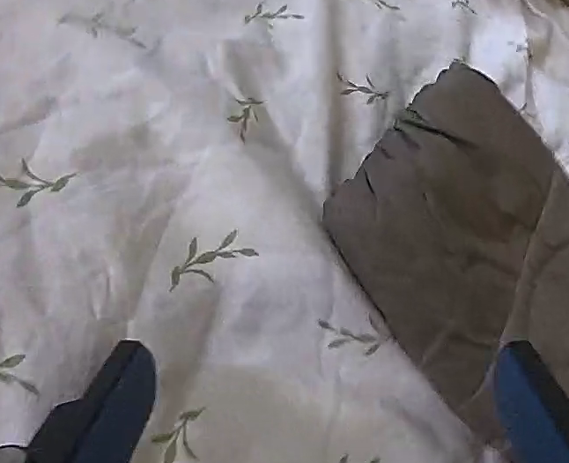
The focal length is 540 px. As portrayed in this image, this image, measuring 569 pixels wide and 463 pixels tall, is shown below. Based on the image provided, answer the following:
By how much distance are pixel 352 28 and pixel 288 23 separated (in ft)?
0.120

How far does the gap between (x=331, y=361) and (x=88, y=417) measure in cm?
9.2

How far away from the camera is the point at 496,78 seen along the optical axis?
0.274m

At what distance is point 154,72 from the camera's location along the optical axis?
16.1 cm

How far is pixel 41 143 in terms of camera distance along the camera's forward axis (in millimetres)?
133

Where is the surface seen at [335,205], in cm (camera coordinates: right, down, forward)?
(1.6, -0.8, 17.4)

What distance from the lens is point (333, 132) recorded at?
19.5cm

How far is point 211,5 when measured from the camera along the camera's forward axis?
0.183 meters

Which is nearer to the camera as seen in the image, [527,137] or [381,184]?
[381,184]

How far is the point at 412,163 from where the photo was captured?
0.180 m

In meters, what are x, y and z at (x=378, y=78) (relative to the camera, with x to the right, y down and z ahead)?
(0.040, -0.065, 0.222)

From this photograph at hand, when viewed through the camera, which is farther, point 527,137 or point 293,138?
point 527,137

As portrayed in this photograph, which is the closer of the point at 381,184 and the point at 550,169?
the point at 381,184

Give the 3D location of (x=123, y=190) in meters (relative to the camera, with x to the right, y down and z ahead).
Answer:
(-0.044, -0.011, 0.143)

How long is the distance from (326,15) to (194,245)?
0.401 ft

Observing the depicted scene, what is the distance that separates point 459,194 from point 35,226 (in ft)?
0.454

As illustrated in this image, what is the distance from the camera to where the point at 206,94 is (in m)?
0.169

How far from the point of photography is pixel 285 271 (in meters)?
0.164

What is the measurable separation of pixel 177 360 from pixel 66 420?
5.4 cm

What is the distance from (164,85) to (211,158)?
2.8cm

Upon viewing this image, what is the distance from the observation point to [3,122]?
129mm

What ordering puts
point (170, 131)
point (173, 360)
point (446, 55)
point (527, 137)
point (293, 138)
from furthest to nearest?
point (446, 55) > point (527, 137) > point (293, 138) > point (170, 131) > point (173, 360)

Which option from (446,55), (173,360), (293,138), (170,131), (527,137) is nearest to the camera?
(173,360)
